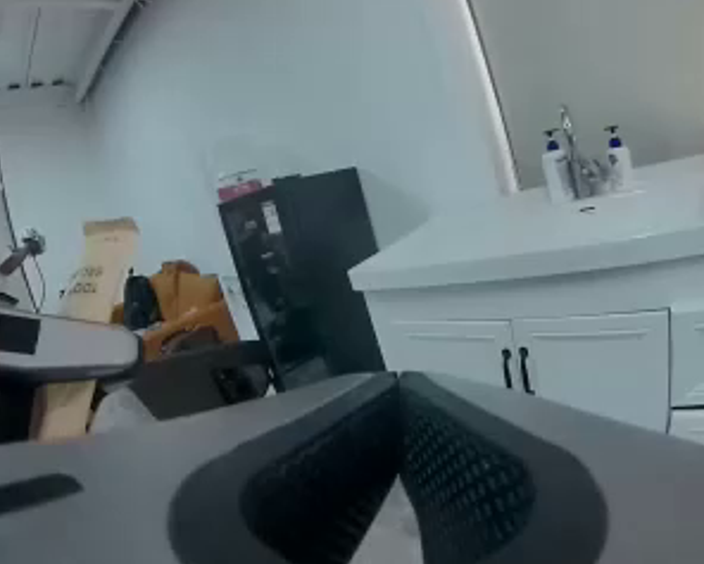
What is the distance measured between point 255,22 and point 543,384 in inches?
70.00

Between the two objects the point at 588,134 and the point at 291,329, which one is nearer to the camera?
the point at 588,134

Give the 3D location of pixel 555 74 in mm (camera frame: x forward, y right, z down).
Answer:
(901, 652, -643)

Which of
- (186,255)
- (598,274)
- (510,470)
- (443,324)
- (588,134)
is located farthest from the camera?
(186,255)

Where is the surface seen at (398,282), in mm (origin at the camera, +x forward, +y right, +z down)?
(810, 103, 2)

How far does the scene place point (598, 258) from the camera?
1.774 feet

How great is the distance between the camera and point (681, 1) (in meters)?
0.571

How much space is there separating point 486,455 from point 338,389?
0.146 feet

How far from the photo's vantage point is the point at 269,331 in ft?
4.667

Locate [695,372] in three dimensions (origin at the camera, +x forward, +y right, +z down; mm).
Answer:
(509, 623, 213)

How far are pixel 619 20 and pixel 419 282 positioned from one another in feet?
3.333

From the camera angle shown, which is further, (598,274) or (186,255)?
(186,255)

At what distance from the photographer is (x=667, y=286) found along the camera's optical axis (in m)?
0.492

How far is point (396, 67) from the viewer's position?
1.080 metres

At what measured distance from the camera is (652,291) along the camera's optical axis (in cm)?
51.1

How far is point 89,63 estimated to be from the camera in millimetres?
2441

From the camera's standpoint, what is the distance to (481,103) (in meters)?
0.980

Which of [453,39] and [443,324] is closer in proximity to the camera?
[443,324]

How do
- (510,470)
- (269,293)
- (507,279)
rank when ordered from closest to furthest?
(510,470) → (507,279) → (269,293)

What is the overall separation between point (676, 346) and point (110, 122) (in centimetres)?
376.6

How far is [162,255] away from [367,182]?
2.067 m

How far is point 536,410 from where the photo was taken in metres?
0.082

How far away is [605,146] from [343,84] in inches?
38.38
